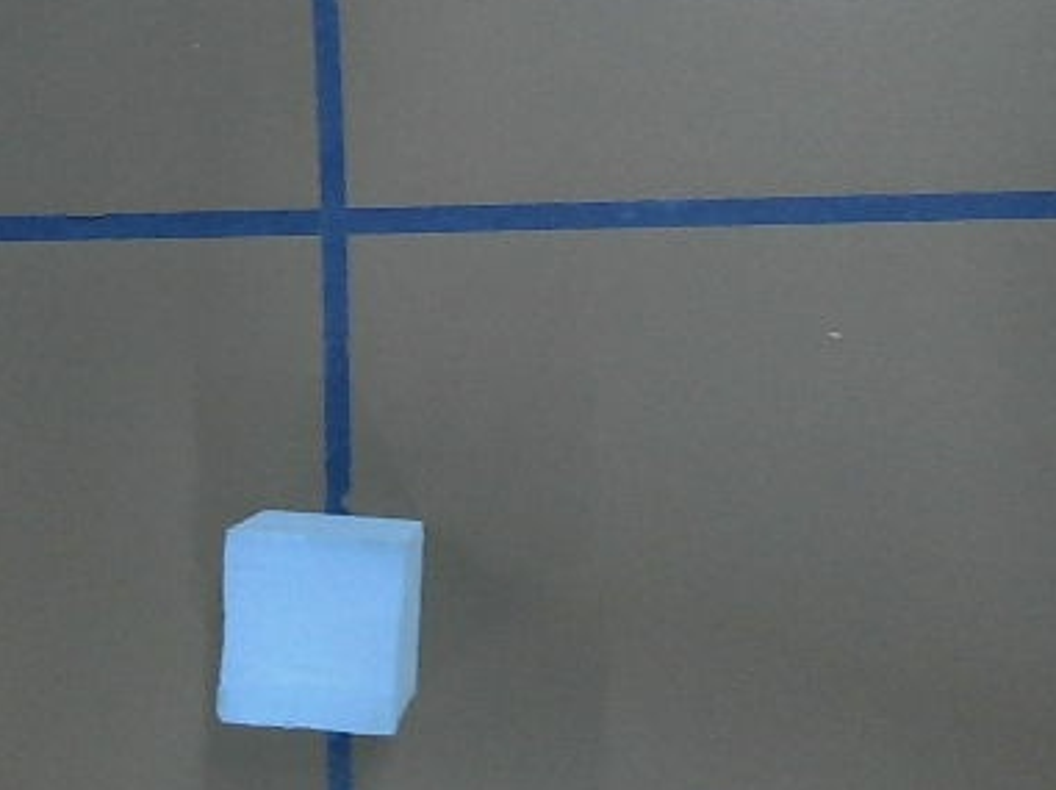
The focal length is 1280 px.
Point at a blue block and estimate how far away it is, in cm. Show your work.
Pixel: (320, 586)
Edges: (314, 728), (326, 518)
Span in the image = sqrt((326 - 314)^2 + (728 - 518)^2) = 210 px
True span ≈ 6.6 cm
Distance from the camera = focal length * true span / span in the image = 1280 * 6.6 / 210 = 40.2 cm
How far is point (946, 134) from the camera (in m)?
0.463
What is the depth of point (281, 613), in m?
0.407
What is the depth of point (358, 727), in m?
0.399
